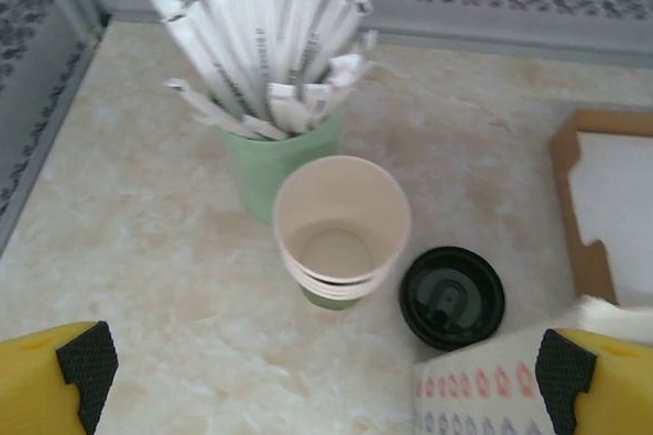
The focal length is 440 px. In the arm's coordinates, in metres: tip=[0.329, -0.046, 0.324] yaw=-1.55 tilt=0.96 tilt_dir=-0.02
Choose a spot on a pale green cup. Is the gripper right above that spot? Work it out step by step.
Pale green cup: pixel (261, 163)
Where the gripper would land: (306, 406)
Offset right in the image ~ -0.040 m
Offset up in the image ~ 0.161 m
Image right, in the arm's axes = (cos(yaw), sin(yaw)) = (cos(-1.55), sin(-1.55)) = (0.021, -1.000)
Image up, in the arm's axes = (-sin(yaw), cos(yaw)) = (1.000, 0.021)
Move = offset right * image right + offset up * image up = -0.040 * (0.021, -1.000) + 0.161 * (1.000, 0.021) = (0.160, 0.043) m
Target = tip + move = (0.329, -0.046) + (0.160, 0.043) = (0.489, -0.003) m
Distance to move = sqrt(0.160**2 + 0.043**2) = 0.166 m
Lined up (within 0.02 m)? 0.166 >= 0.02, so no
